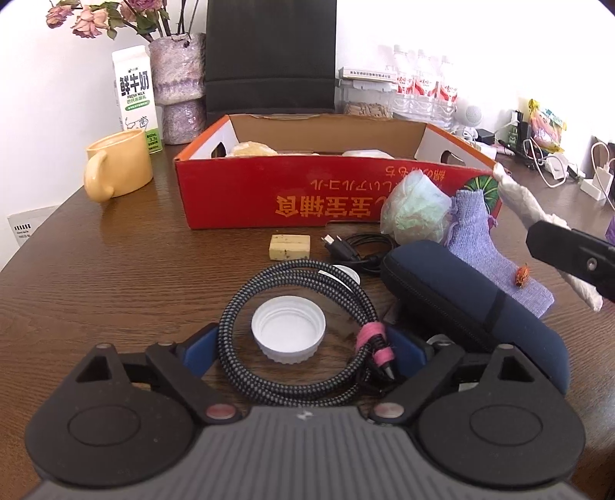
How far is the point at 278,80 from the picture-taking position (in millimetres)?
471

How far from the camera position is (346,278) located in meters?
0.158

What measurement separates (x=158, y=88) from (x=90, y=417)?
59.4 cm

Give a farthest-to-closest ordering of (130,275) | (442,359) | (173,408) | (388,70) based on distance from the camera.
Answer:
(388,70)
(130,275)
(442,359)
(173,408)

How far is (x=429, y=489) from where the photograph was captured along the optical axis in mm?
34

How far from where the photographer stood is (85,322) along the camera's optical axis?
0.164 meters

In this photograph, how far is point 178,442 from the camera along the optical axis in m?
0.045

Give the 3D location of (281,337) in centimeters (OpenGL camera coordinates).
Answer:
(-1.3, -4.4, -15.3)

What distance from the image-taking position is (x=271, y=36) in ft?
1.372

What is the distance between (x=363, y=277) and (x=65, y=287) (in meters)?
0.259

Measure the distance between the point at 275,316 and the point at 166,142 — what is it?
0.545 meters

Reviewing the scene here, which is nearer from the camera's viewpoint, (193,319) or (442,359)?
(442,359)

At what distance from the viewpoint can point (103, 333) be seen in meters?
0.158

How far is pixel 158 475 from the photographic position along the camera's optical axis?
36 millimetres

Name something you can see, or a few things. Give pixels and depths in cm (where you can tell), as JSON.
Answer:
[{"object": "crumpled green-white bag", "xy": [417, 208], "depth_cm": 19.3}, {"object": "small yellow block", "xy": [289, 246], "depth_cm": 22.0}, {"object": "white lid", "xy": [288, 334], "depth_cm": 15.4}, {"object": "lilac knitted pouch", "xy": [484, 246], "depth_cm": 22.6}, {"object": "red cardboard box", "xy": [308, 192], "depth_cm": 24.0}, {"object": "braided cable", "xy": [364, 306]}]

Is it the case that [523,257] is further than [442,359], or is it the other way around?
[523,257]

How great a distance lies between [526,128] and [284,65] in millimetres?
666

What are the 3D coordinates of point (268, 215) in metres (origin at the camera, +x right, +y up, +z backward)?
(-0.034, 0.037, -0.254)
